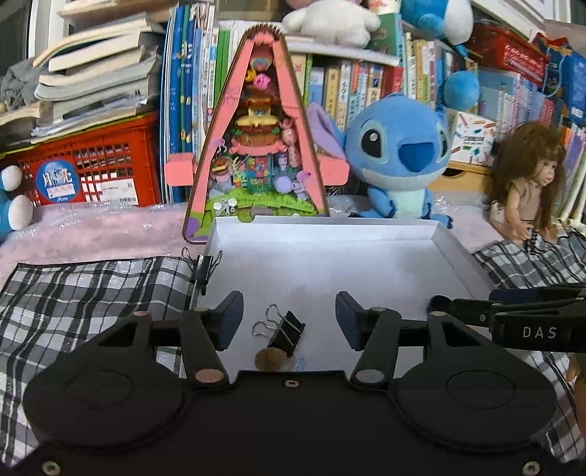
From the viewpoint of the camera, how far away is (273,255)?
0.298 m

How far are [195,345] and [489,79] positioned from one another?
67.8 centimetres

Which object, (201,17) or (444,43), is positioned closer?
(201,17)

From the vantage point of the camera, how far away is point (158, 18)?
252mm

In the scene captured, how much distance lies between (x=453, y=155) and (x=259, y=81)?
38.4 centimetres

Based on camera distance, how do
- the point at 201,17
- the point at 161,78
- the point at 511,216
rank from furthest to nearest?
the point at 511,216 → the point at 161,78 → the point at 201,17

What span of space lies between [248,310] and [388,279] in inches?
5.98

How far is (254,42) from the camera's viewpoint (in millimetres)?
206

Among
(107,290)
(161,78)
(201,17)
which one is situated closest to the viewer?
(107,290)

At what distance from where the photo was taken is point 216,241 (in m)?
0.291

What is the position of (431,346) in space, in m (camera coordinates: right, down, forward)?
(0.041, 0.034, 0.067)

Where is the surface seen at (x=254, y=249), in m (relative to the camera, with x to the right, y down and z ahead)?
(-0.041, 0.021, 0.303)

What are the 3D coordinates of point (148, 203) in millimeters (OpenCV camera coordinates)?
(-211, -41, 365)

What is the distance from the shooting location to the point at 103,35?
0.213 metres

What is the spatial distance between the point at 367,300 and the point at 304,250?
0.303 feet

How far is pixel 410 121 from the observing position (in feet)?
0.916

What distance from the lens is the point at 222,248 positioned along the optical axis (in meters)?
0.297

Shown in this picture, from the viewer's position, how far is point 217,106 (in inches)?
9.20

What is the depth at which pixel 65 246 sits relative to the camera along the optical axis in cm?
26.9

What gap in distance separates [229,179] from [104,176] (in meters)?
0.210

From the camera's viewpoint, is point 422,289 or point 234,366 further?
point 422,289

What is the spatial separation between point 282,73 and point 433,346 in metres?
0.246
